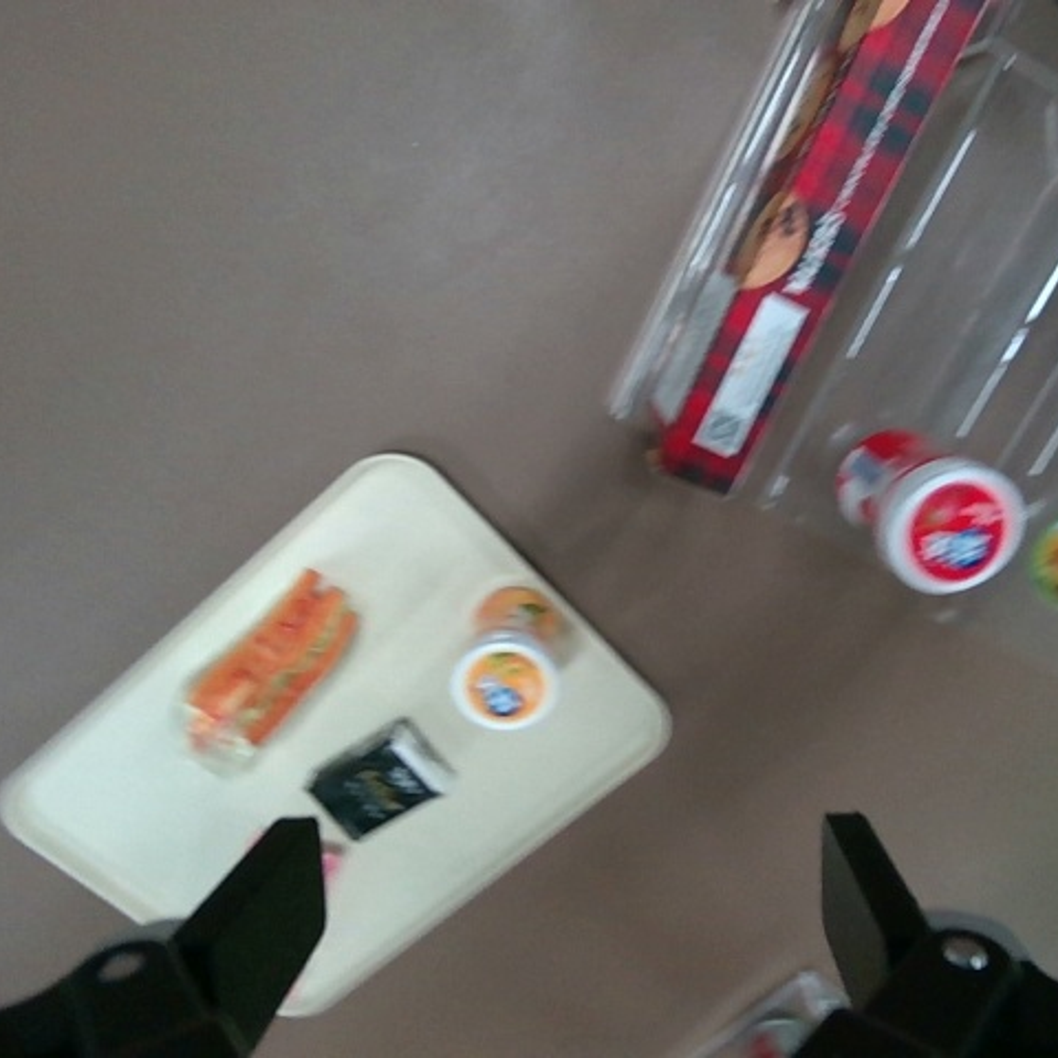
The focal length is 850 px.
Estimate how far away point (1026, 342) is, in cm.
48.0
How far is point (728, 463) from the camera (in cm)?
39.8
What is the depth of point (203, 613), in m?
0.521
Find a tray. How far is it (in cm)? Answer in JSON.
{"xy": [128, 783], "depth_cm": 55.7}
